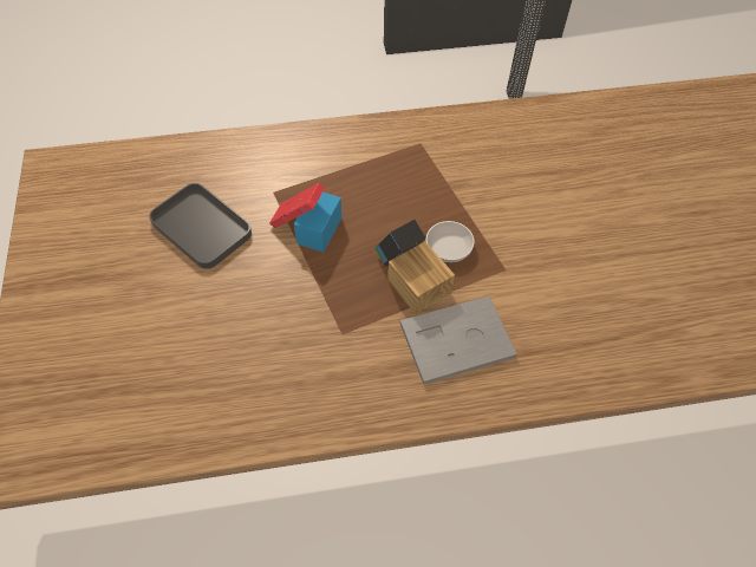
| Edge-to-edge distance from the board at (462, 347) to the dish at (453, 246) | 8.1 cm |
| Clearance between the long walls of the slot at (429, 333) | 1.9 cm |
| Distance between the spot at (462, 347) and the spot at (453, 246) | 21.0 cm |
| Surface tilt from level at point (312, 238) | 90 deg |
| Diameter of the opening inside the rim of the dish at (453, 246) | 8.1 cm |
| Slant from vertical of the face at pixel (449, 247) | 90 deg |
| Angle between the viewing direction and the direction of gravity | 33 deg |
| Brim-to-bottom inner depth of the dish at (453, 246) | 1.9 cm |
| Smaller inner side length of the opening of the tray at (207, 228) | 11.2 cm |
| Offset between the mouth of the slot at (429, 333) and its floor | 0.5 cm |
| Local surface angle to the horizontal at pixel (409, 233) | 25 deg |
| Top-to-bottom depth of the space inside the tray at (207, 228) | 1.5 cm |
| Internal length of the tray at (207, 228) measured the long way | 16.2 cm |
